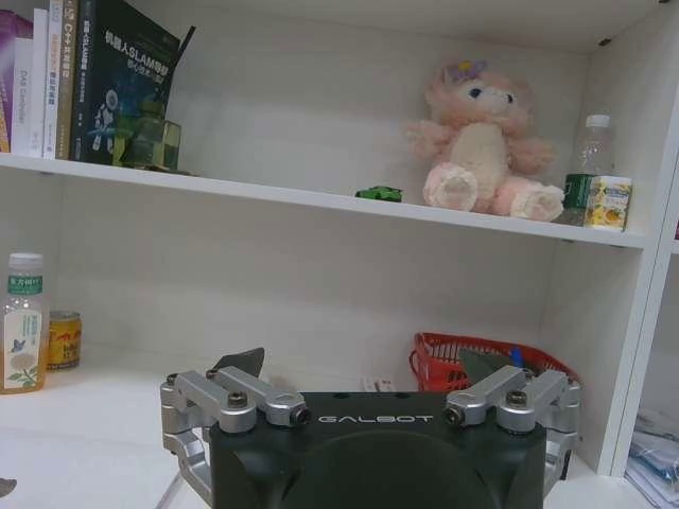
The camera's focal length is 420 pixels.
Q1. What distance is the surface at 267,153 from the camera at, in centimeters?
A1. 79.4 cm.

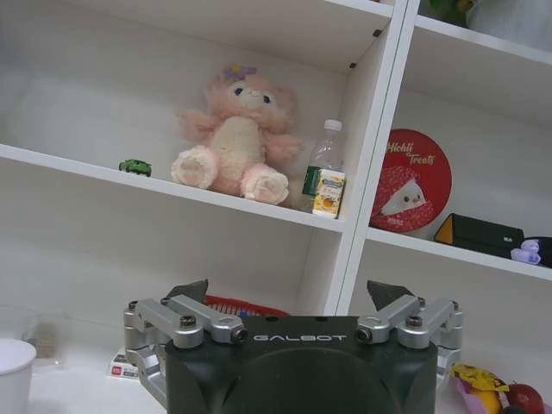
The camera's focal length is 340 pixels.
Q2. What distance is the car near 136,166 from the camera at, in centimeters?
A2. 55.5 cm.

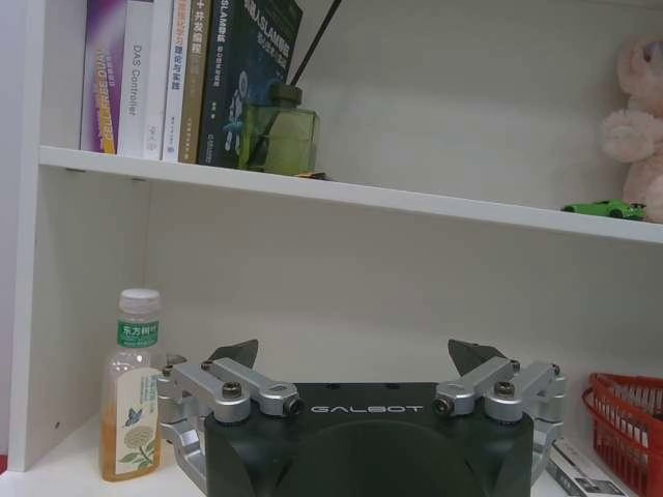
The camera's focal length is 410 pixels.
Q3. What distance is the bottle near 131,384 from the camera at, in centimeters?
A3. 42.8 cm.

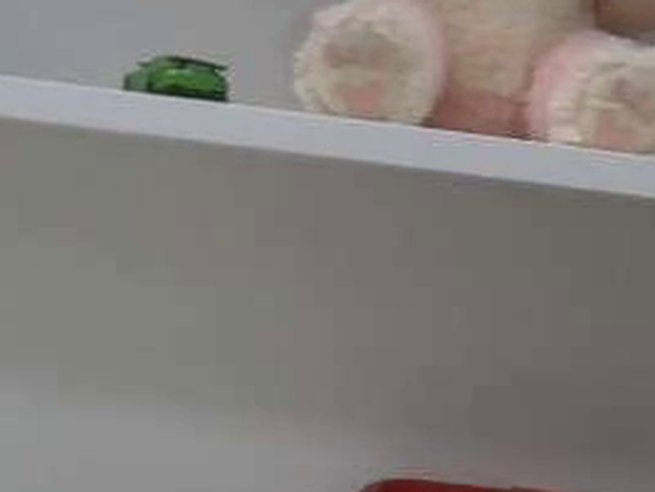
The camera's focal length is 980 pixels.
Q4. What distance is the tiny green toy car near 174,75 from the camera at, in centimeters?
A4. 50.4 cm.

